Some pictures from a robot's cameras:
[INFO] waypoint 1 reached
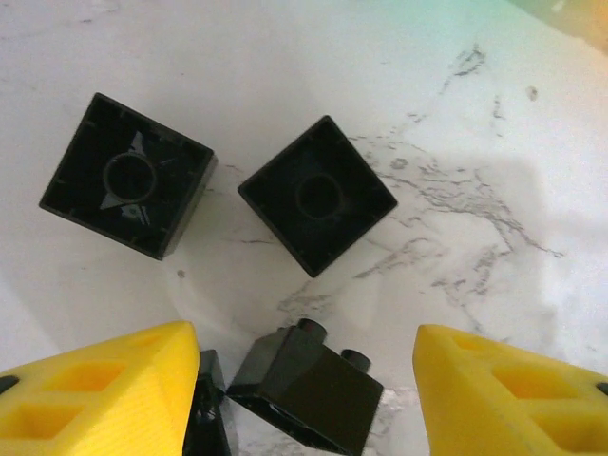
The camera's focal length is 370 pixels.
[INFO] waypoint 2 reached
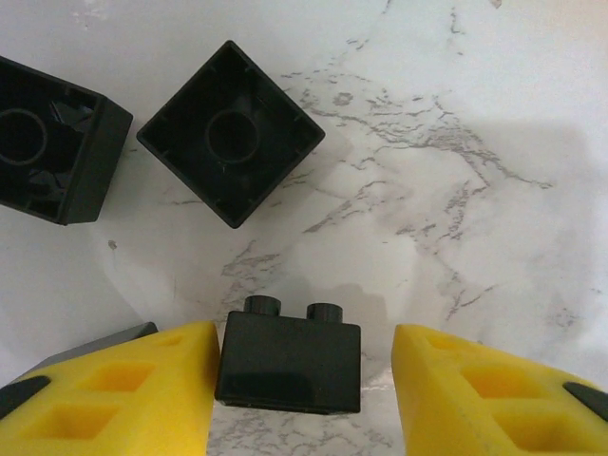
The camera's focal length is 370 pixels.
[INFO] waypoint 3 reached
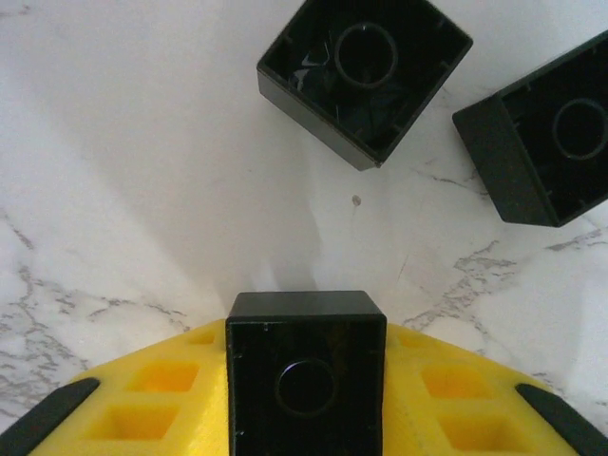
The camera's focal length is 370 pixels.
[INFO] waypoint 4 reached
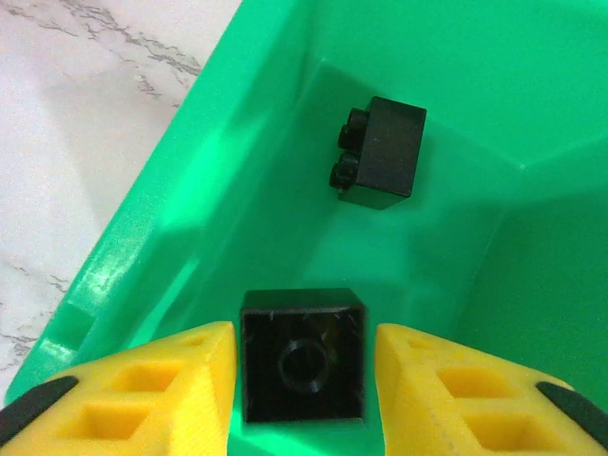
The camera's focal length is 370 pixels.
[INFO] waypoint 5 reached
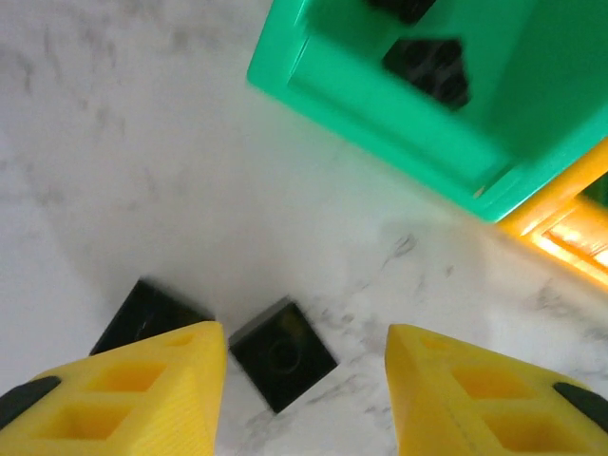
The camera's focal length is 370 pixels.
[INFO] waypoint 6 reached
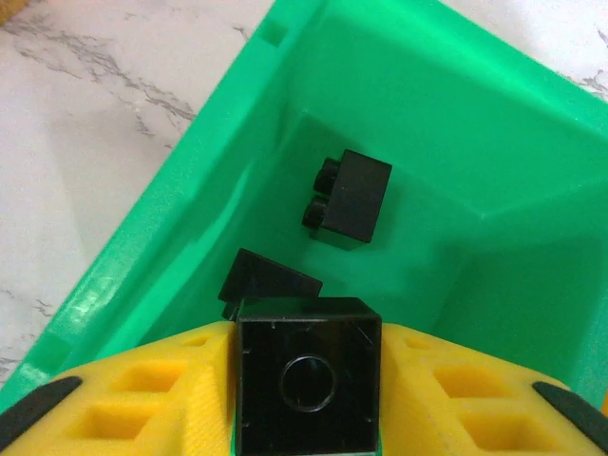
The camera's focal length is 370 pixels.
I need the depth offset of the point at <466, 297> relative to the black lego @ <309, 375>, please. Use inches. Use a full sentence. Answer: How much farther the point at <466, 297> is than the black lego @ <309, 375> from the camera: 2.7 inches.
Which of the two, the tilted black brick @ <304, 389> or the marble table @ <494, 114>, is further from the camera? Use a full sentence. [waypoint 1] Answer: Of the tilted black brick @ <304, 389> and the marble table @ <494, 114>, the more distant from the viewpoint is the marble table.
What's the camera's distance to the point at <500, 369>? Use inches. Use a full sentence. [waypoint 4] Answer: The point at <500, 369> is at a depth of 2.7 inches.
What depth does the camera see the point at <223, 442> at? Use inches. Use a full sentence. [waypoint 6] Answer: The range from the camera to the point at <223, 442> is 3.3 inches.
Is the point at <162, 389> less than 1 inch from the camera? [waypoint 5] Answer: no
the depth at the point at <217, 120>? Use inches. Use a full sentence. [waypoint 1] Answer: The picture puts the point at <217, 120> at a depth of 4.6 inches.
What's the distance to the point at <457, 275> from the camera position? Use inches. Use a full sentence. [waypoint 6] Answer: Along the camera's viewing axis, the point at <457, 275> is 6.5 inches out.
